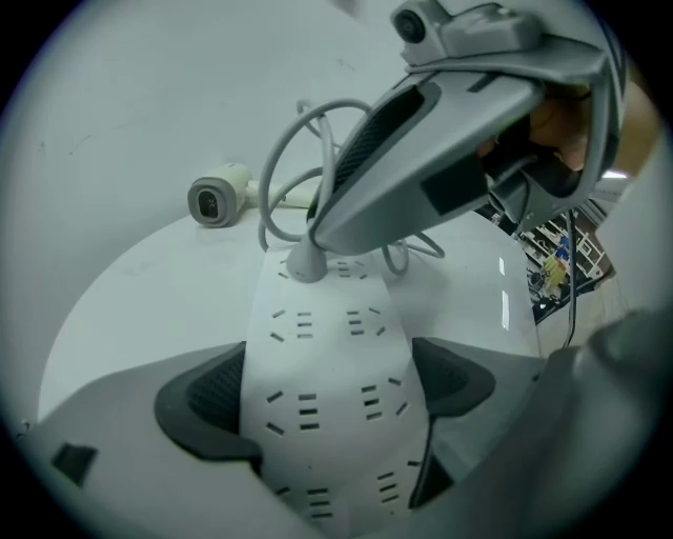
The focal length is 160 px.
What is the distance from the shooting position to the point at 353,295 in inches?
4.08

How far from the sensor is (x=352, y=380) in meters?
0.068

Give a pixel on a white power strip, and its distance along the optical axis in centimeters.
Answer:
(325, 346), 8.0 centimeters

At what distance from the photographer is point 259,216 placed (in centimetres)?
23.1

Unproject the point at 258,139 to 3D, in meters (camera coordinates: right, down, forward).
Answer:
(-0.150, -0.246, 0.236)

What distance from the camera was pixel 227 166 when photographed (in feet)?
0.654

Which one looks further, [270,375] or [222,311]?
[222,311]

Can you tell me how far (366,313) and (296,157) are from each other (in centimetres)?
37.0

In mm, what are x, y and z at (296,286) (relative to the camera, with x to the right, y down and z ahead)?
(-27, 13, 103)

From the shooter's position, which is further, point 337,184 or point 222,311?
point 222,311

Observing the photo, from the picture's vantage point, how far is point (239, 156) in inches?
9.18

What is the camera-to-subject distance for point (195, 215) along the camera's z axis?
0.170 m

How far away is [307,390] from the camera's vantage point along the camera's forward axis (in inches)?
2.49

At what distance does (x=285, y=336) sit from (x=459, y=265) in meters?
0.259

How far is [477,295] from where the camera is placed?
171 millimetres

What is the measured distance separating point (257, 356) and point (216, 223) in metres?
0.206

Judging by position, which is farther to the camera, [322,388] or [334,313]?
[334,313]

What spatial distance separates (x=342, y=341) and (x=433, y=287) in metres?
0.142
